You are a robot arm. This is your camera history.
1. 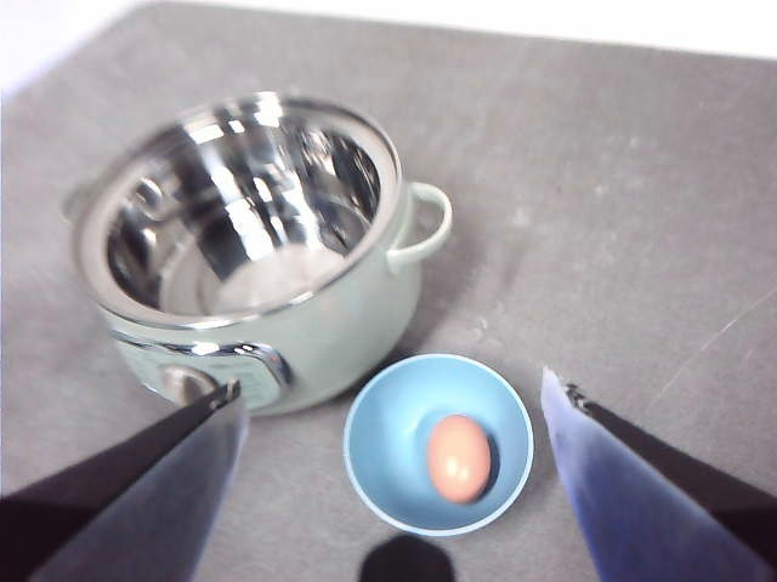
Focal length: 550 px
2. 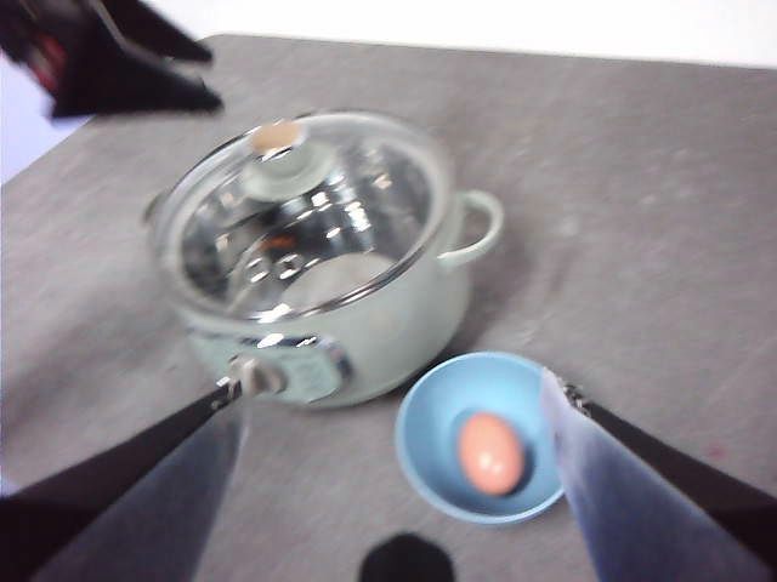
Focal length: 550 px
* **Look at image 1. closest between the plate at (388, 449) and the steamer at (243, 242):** The plate
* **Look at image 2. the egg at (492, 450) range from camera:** 14.5 inches
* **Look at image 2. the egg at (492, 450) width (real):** 1.8 inches
